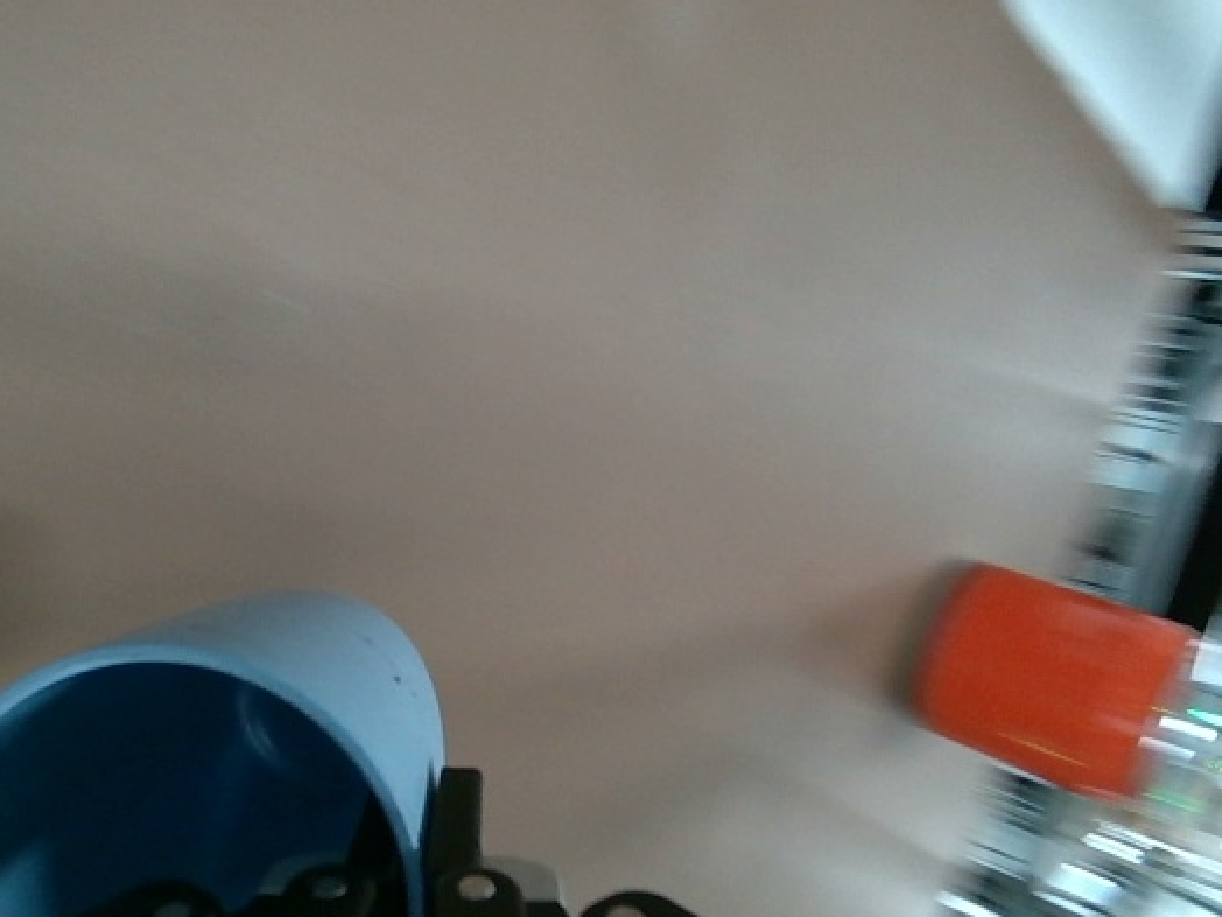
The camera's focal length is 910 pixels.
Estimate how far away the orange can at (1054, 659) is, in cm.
80.6
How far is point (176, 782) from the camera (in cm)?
20.0
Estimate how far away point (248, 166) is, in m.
0.300
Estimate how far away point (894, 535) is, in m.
0.758
